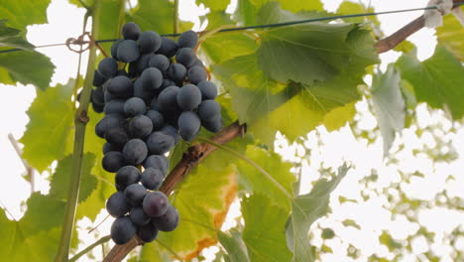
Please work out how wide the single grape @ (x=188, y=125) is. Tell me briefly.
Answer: About 0.6 inches across.
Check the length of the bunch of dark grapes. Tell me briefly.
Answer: Probably 6.2 inches.
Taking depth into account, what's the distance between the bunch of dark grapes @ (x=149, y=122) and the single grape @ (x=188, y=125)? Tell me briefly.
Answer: That's roughly 1.1 inches.
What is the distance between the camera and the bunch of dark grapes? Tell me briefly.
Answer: 18.3 inches, roughly.
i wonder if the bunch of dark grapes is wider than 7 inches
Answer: No
